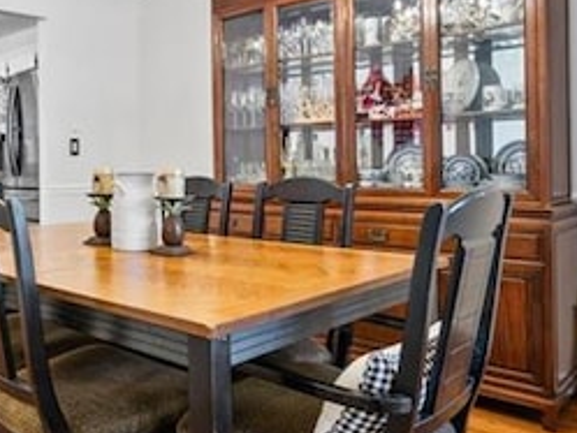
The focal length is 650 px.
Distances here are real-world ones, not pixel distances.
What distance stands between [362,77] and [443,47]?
15.9 inches

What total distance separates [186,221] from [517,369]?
1445 millimetres

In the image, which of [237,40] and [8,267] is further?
[237,40]

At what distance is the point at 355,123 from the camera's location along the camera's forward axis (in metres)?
3.29

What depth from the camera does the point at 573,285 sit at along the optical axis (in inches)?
120

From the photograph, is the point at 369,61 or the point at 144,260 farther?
the point at 369,61

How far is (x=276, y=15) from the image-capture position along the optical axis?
11.3 ft

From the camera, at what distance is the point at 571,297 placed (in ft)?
9.93

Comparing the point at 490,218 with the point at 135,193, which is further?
the point at 135,193

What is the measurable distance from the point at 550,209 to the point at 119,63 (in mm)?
3086

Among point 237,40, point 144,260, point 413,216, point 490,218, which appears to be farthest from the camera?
point 237,40

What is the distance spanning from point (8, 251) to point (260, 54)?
2089mm

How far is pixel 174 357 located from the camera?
1.35 meters

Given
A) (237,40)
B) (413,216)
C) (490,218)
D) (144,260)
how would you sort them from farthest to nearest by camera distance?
(237,40) → (413,216) → (144,260) → (490,218)

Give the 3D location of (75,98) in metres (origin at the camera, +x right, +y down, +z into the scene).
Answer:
(-1.51, -0.84, 4.36)

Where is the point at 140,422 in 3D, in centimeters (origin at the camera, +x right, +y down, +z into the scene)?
(-36, 49, 155)

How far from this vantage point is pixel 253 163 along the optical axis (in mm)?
3781

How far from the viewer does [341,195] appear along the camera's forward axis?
98.0 inches

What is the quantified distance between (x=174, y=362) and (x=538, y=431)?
1.91 meters

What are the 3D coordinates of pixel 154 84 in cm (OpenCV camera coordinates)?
(-101, -98, 467)

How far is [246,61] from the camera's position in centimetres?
370

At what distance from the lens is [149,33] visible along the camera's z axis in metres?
4.70

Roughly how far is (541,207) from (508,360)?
63cm
